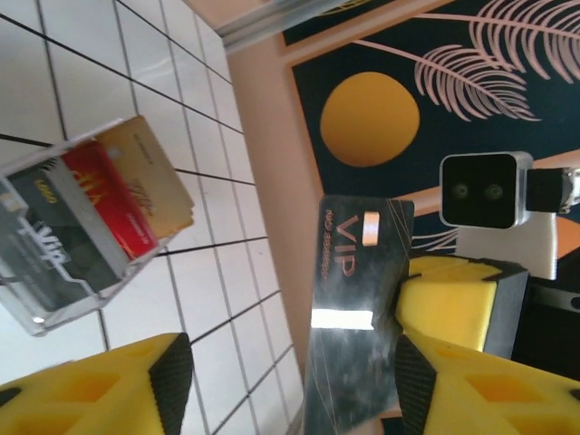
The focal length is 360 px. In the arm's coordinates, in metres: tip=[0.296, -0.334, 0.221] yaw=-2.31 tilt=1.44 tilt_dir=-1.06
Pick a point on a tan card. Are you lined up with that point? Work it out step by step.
Tan card: pixel (149, 181)
Where the gripper would land, going straight down: left of the picture
Gap right in the picture ~ 0.041 m
Gap up in the picture ~ 0.175 m
Picture right, in the arm's axes = (cos(yaw), sin(yaw)) = (cos(-2.31), sin(-2.31)) = (-0.674, -0.739)
Picture up, in the arm's axes = (-sin(yaw), cos(yaw)) = (0.739, -0.674)
Move = gap right * picture right + gap up * picture up = 0.041 * (-0.674, -0.739) + 0.175 * (0.739, -0.674) = (0.102, -0.148) m
New position = tip + move = (0.296, -0.334) + (0.102, -0.148) = (0.398, -0.482) m
Distance to move = sqrt(0.102**2 + (-0.148)**2) = 0.180 m
Lined up (within 0.02 m)? 0.180 >= 0.02, so no
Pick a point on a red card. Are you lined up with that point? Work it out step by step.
Red card: pixel (104, 204)
Where the gripper would land, going straight down: left of the picture
Gap right in the picture ~ 0.024 m
Gap up in the picture ~ 0.138 m
Picture right, in the arm's axes = (cos(yaw), sin(yaw)) = (cos(-2.31), sin(-2.31)) = (-0.674, -0.739)
Picture up, in the arm's axes = (-sin(yaw), cos(yaw)) = (0.739, -0.674)
Move = gap right * picture right + gap up * picture up = 0.024 * (-0.674, -0.739) + 0.138 * (0.739, -0.674) = (0.086, -0.111) m
New position = tip + move = (0.296, -0.334) + (0.086, -0.111) = (0.382, -0.445) m
Distance to move = sqrt(0.086**2 + (-0.111)**2) = 0.140 m
Lined up (within 0.02 m)? 0.140 >= 0.02, so no
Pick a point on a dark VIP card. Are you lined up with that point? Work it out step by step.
Dark VIP card: pixel (358, 307)
Where the gripper would land, going straight down: left of the picture
Gap right in the picture ~ 0.029 m
Gap up in the picture ~ 0.025 m
Picture right, in the arm's axes = (cos(yaw), sin(yaw)) = (cos(-2.31), sin(-2.31)) = (-0.674, -0.739)
Picture up, in the arm's axes = (-sin(yaw), cos(yaw)) = (0.739, -0.674)
Move = gap right * picture right + gap up * picture up = 0.029 * (-0.674, -0.739) + 0.025 * (0.739, -0.674) = (-0.001, -0.038) m
New position = tip + move = (0.296, -0.334) + (-0.001, -0.038) = (0.295, -0.372) m
Distance to move = sqrt((-0.001)**2 + (-0.038)**2) = 0.038 m
Lined up (within 0.02 m)? 0.038 >= 0.02, so no
